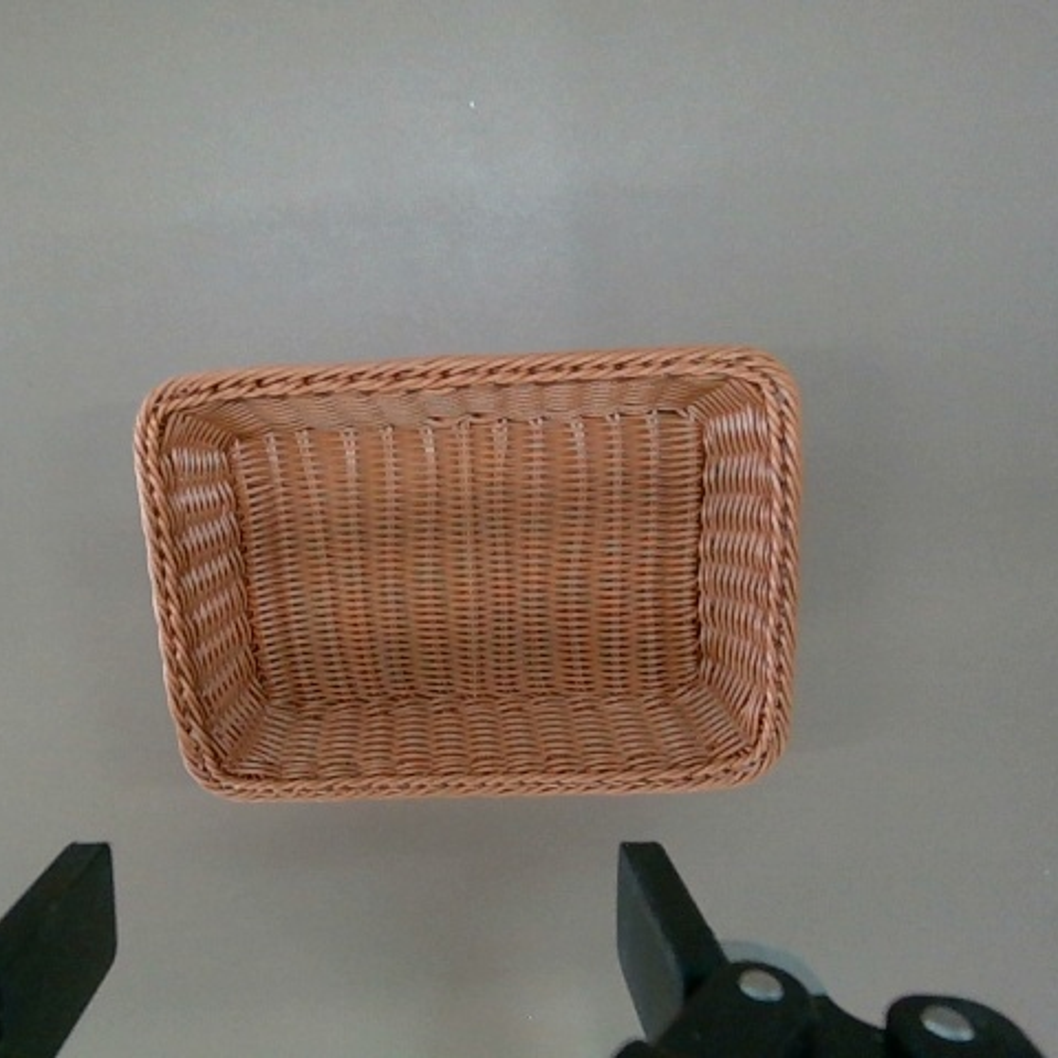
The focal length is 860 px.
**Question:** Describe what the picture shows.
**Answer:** An empty rectangular brown wicker basket sits on a plain grey surface, with the black fingers of a gripper visible along the bottom edge.

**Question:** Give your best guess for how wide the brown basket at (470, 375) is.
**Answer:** ~0.241 metres

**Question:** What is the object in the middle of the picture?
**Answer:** Basket

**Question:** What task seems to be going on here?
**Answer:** A gripper is positioned near an empty wicker basket, perhaps about to pick it up or put something in it.

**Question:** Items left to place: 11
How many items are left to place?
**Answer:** There are 11 items left to place.

